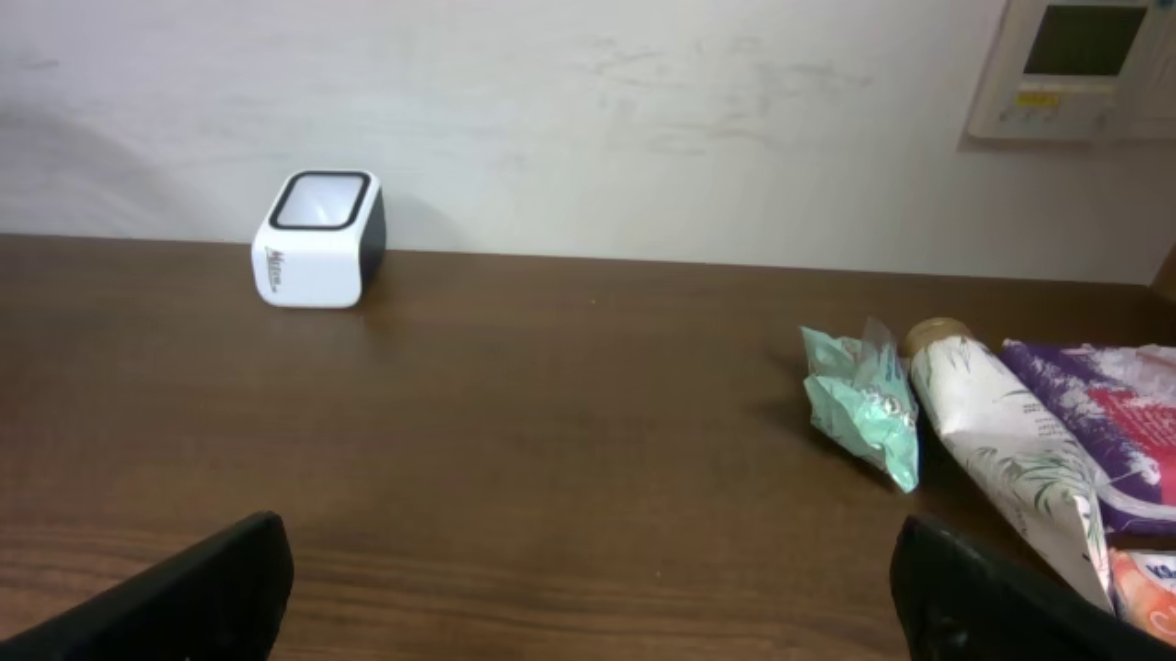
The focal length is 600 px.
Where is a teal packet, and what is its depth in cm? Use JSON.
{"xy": [862, 403], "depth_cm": 34.8}
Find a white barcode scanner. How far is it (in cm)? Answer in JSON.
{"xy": [316, 235], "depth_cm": 49.5}
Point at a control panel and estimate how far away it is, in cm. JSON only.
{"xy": [1085, 65], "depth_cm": 51.9}
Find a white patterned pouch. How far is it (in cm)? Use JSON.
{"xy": [1002, 441], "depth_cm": 33.4}
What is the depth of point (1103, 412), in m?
0.345
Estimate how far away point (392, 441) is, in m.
0.370
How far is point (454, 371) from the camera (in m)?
0.439
